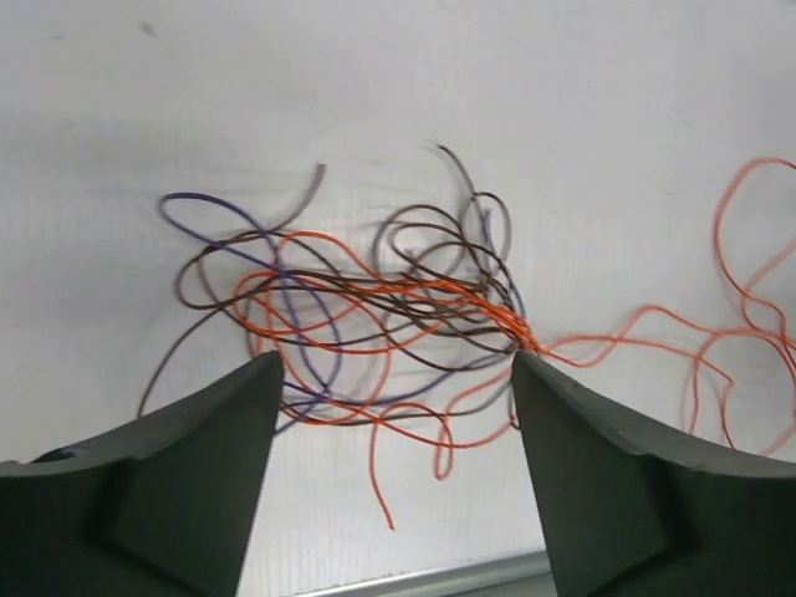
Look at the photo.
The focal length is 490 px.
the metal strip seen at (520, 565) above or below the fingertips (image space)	below
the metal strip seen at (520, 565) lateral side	right
